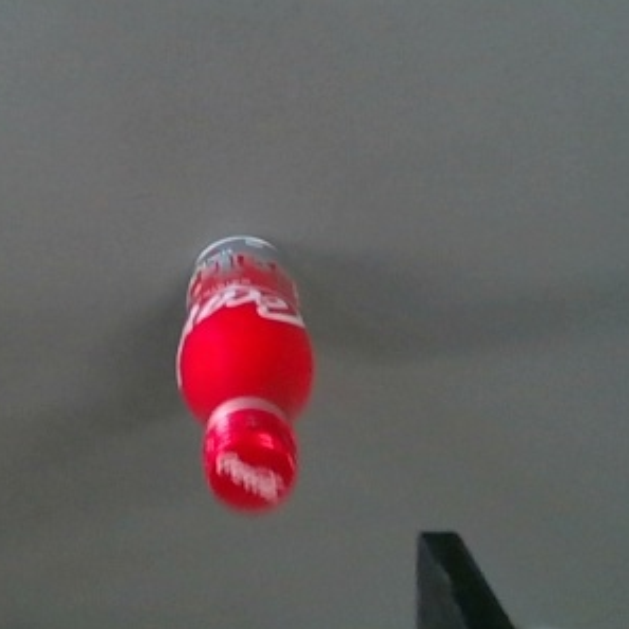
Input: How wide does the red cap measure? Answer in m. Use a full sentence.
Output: To fit around the red cap, the fingers should spread 0.025 m.
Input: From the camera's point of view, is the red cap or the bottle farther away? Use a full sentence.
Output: From the camera's viewpoint, the farther of the bottle and the red cap is the bottle.
